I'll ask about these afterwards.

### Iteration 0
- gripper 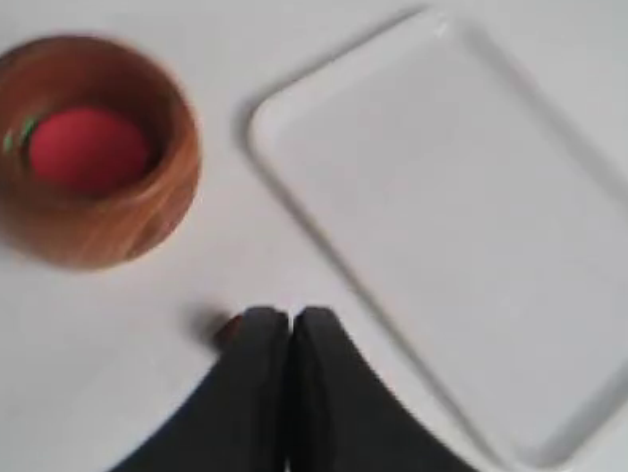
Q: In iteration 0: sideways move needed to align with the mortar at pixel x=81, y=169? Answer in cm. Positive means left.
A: +8.6

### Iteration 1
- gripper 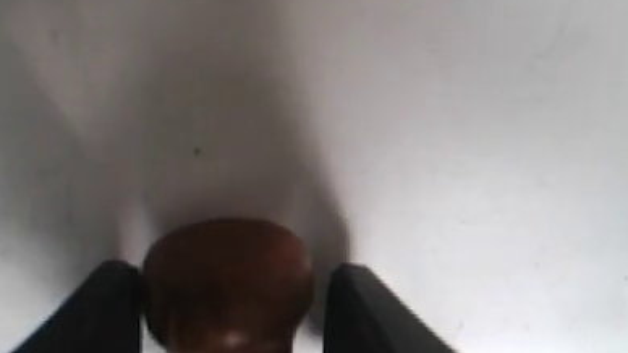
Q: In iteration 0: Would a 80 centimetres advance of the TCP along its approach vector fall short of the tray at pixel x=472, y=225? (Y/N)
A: N
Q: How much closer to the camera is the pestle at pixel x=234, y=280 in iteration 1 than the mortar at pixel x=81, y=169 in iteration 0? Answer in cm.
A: 23.8
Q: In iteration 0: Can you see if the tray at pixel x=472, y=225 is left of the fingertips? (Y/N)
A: N
